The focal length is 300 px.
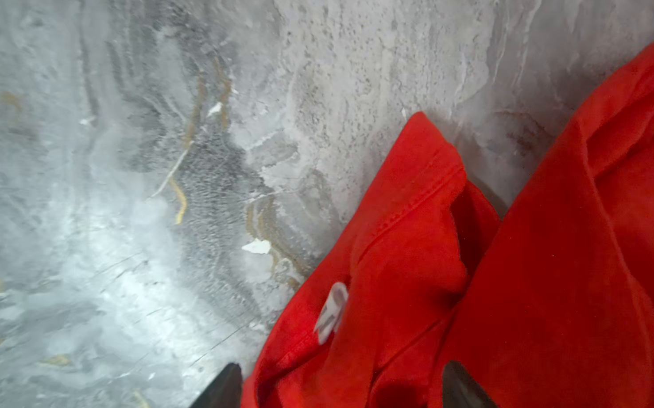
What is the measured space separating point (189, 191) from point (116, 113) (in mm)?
42

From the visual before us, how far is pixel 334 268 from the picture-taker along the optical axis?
0.127m

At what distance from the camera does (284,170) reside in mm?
143

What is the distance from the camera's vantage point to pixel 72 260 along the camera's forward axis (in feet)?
0.460

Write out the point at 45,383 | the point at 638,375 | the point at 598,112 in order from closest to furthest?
the point at 638,375
the point at 598,112
the point at 45,383

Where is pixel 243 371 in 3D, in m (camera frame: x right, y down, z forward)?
(-0.042, 0.081, 0.153)

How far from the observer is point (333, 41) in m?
0.138

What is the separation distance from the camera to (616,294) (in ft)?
0.295

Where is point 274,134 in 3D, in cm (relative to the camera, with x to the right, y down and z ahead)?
(-2.4, -3.0, 14.1)

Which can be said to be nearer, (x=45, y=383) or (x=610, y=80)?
(x=610, y=80)

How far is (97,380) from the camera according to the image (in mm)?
148

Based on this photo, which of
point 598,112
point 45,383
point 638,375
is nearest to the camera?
point 638,375

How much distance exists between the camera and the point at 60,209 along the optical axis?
0.137 meters

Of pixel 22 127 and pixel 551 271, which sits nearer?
pixel 551 271

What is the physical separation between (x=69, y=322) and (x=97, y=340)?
1.4cm

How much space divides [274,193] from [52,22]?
10.9 cm

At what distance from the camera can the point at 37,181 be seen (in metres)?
0.135

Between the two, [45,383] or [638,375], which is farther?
[45,383]

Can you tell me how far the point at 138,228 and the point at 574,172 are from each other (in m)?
0.181

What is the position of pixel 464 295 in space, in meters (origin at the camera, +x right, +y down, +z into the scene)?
(0.061, 0.038, 0.127)

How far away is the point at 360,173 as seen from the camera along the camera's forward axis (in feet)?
0.479

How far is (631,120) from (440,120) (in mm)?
75

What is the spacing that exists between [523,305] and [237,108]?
0.141 m
